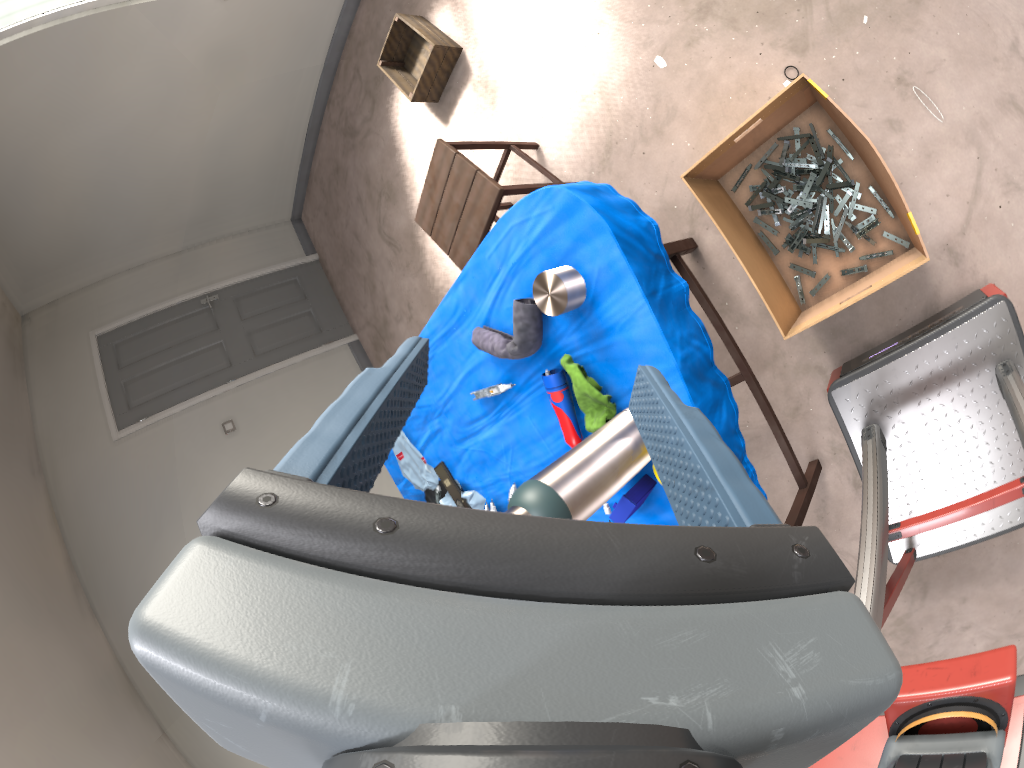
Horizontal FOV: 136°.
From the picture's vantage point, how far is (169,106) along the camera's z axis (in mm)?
1595

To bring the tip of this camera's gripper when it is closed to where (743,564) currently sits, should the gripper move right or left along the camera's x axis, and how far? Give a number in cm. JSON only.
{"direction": "right", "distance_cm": 3.4}

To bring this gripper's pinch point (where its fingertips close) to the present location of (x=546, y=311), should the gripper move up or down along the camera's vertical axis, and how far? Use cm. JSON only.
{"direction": "up", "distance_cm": 10.1}

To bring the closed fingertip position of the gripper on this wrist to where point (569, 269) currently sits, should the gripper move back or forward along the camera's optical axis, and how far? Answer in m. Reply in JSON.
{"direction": "forward", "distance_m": 0.399}

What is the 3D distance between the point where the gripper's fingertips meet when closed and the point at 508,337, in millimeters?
566

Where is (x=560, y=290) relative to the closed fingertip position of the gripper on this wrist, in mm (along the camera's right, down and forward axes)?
(58, -126, 383)

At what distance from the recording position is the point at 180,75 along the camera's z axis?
57.95 inches

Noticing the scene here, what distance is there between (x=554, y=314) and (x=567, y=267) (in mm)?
73

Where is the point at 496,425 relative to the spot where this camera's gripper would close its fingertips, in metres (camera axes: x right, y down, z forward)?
(-0.042, 0.093, 0.702)

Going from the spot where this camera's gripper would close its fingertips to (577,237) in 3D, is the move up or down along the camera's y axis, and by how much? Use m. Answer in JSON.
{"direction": "up", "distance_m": 0.204}

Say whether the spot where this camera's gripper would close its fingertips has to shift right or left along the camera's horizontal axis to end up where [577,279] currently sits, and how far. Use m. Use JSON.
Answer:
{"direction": "right", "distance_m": 0.084}

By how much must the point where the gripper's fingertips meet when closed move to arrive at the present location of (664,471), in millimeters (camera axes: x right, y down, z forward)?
(46, 37, -58)

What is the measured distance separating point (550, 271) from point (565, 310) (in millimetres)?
59

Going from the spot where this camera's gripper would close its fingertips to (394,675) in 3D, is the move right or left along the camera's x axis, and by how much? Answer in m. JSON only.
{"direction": "left", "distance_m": 0.024}

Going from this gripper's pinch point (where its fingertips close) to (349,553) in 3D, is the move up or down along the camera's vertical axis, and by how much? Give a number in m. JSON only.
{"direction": "down", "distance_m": 0.032}

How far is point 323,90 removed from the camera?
2264 millimetres

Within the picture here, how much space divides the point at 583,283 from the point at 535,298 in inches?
2.95

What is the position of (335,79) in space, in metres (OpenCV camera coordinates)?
(-1.176, -2.029, 2.212)

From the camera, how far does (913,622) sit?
88.0 centimetres

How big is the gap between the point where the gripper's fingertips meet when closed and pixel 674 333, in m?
0.420
